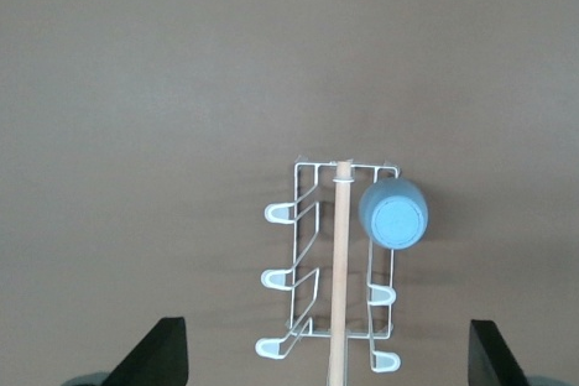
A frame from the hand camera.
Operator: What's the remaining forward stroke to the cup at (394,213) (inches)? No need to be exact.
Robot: 12
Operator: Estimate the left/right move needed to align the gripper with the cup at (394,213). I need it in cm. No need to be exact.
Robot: right 5
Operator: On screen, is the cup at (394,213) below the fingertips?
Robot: no
